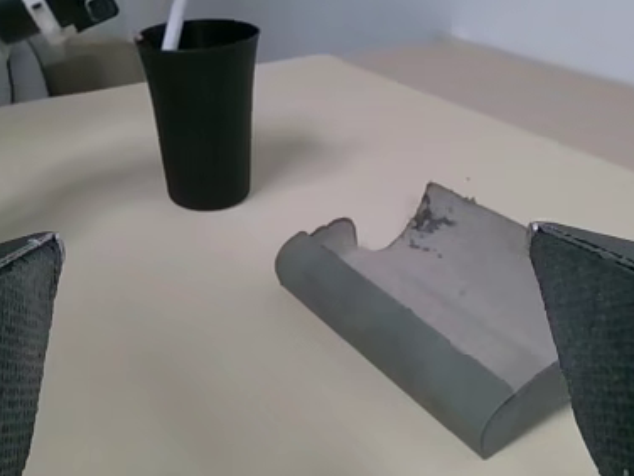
[request] From the camera, how far is pixel x=177, y=102?
[reply] It's 41.8 centimeters away.
[request] Find which of pixel x=565, y=252 and pixel x=58, y=218 lies farther from the camera.
[reply] I think pixel x=58, y=218.
[request] Report the depth value at pixel x=32, y=248.
[reply] Approximately 8.7 centimeters.
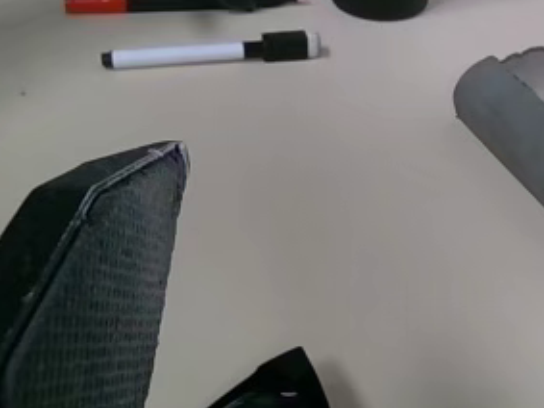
[request] From the camera, how far is pixel x=148, y=183?
[reply] It's 9.1 centimeters away.
[request] Find which of pixel x=100, y=378 and pixel x=433, y=201 lies farther from the camera.
[reply] I think pixel x=433, y=201.
[request] Report the depth value at pixel x=127, y=10.
[reply] Approximately 43.7 centimeters.
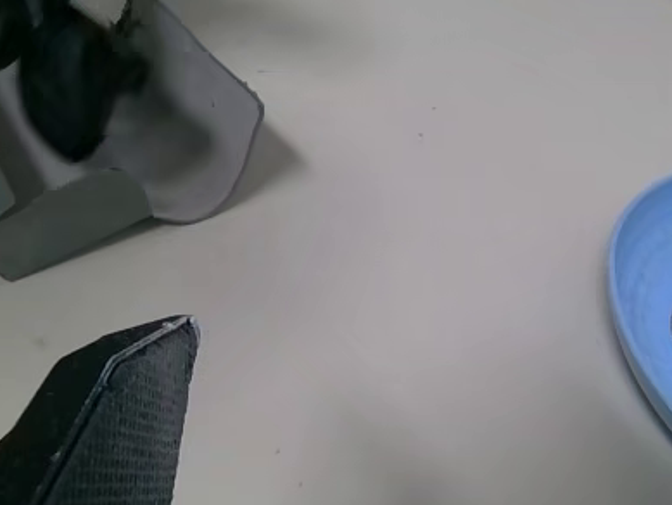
[request] From the camera, how far is pixel x=220, y=260?
[reply] It's 25.2 centimeters away.
[request] Find which of pixel x=164, y=452 and pixel x=425, y=383 lies farther from the camera.
[reply] I think pixel x=425, y=383.
[request] Report the depth value at pixel x=477, y=452.
[reply] Approximately 19.6 centimeters.
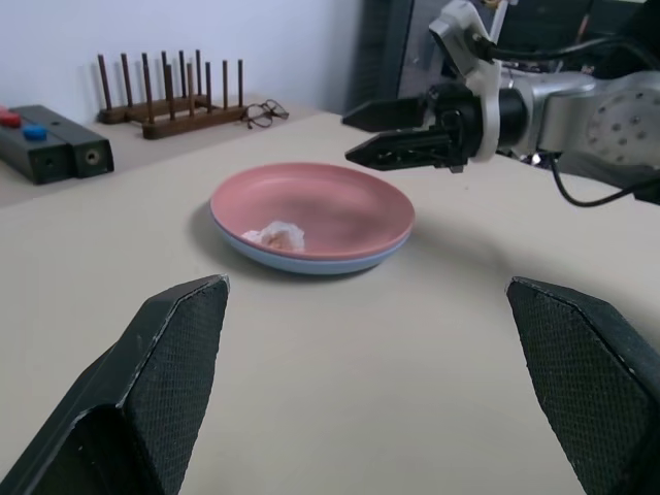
[request] From the camera, how far is pixel x=102, y=176?
[reply] It's 46.1 centimeters away.
[request] Find which of pixel x=601, y=345 and pixel x=482, y=28 lies farther from the camera.
[reply] I think pixel x=482, y=28.
[request] Report the depth value at pixel x=53, y=128.
[reply] Approximately 47.3 centimeters.
